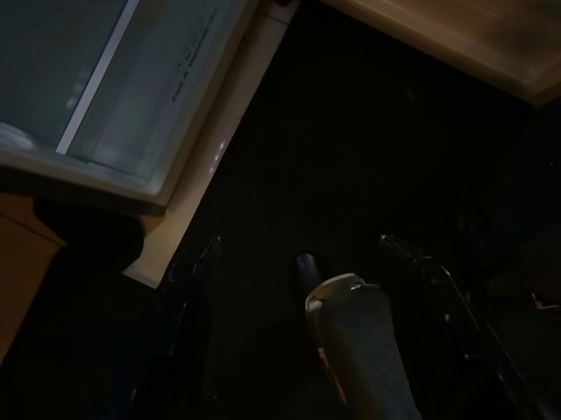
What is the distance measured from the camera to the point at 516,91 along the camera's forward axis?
0.665m

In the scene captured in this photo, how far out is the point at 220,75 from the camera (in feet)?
2.268

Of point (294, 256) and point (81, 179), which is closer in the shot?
point (81, 179)

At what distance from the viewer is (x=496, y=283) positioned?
618 mm

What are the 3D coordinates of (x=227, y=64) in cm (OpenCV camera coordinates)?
(-11.1, -28.7, 70.3)

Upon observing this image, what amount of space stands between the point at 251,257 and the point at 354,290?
0.453 meters

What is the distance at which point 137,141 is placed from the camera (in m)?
0.577

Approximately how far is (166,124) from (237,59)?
9.28 inches

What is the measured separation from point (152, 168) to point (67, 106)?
24.0cm

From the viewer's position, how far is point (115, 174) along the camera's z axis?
0.532 metres

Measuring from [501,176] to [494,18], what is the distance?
0.284 metres

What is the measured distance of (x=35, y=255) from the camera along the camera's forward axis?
2.317 feet

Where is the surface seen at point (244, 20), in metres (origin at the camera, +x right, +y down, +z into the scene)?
(-0.078, -0.371, 0.697)

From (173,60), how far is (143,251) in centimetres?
35.9

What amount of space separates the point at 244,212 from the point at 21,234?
1.471ft

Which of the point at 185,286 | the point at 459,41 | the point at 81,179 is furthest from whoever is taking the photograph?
the point at 459,41

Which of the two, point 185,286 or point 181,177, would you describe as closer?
point 185,286

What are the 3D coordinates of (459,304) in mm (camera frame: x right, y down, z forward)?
(36, 19, 73)

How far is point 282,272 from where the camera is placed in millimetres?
694

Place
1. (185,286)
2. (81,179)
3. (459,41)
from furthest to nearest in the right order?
(459,41)
(81,179)
(185,286)

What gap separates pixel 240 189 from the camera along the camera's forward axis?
0.714 m

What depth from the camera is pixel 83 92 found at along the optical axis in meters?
0.401

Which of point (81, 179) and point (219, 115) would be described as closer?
point (81, 179)
